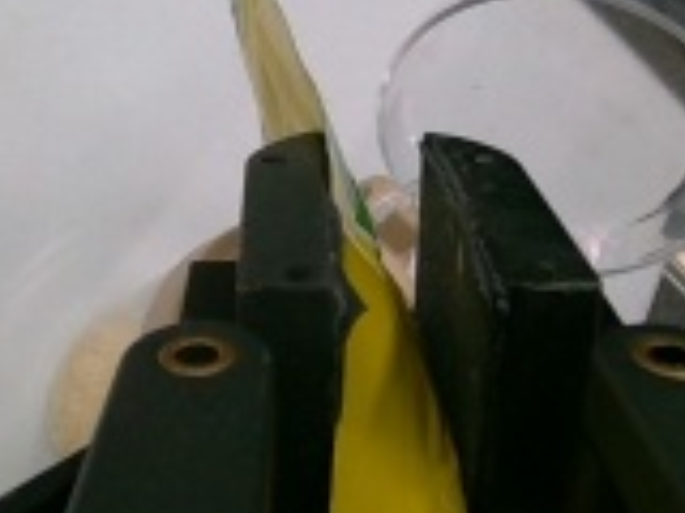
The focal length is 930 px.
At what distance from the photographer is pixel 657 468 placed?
0.214 ft

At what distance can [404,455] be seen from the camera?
0.091 meters

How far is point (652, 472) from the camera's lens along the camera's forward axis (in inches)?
2.61

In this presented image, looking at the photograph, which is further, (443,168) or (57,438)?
(57,438)

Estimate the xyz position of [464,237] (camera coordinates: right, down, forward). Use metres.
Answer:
(0.012, -0.002, 0.091)

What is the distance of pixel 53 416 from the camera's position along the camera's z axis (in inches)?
10.85

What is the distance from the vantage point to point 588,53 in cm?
19.8

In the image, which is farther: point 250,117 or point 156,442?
point 250,117

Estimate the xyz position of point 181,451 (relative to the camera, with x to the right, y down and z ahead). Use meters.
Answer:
(-0.011, 0.013, 0.064)

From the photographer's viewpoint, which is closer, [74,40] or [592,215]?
[592,215]

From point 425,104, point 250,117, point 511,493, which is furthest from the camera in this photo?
point 250,117

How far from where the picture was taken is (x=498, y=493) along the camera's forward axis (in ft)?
0.283

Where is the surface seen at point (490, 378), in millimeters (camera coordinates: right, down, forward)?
(13, 11, 83)

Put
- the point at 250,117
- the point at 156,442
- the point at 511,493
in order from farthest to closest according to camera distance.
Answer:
1. the point at 250,117
2. the point at 511,493
3. the point at 156,442

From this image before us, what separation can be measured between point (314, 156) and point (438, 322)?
0.082 feet

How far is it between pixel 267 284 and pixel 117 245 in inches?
9.09

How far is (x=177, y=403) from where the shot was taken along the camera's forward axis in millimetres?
69

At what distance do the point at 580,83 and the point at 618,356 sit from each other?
0.139 m

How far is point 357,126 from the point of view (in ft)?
1.207

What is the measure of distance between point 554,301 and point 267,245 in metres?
0.026

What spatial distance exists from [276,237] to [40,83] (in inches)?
9.38

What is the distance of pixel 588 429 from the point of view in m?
0.079
